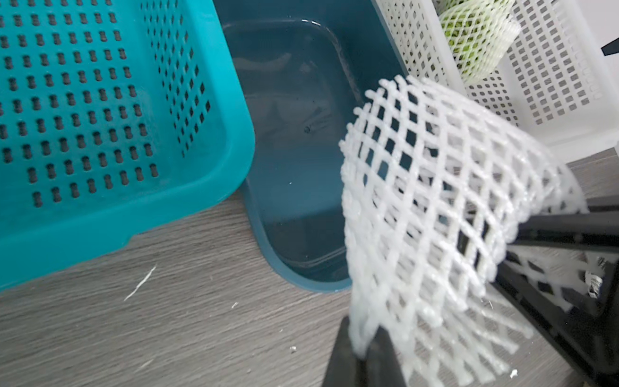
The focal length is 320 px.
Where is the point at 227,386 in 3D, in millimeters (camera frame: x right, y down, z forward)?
(-51, 119, 238)

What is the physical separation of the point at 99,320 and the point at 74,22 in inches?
7.82

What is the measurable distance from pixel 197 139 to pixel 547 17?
446 millimetres

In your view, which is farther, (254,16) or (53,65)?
(254,16)

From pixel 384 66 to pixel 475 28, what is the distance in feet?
0.376

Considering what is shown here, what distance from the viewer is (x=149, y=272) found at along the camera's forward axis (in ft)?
0.784

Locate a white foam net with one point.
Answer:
[425,216]

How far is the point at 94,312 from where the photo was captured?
226 millimetres

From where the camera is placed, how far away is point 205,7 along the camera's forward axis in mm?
175

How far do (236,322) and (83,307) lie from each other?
9.1cm

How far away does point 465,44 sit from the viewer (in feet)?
0.982

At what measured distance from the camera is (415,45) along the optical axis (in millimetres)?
267

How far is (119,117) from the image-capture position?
24.8cm

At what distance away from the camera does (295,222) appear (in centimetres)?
27.2

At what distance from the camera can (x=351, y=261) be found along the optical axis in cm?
8.8

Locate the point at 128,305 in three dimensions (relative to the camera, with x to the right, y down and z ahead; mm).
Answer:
(-112, 65, 232)

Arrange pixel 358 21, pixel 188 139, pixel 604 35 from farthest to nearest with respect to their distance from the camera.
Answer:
pixel 604 35 → pixel 358 21 → pixel 188 139

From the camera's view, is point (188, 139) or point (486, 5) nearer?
point (188, 139)
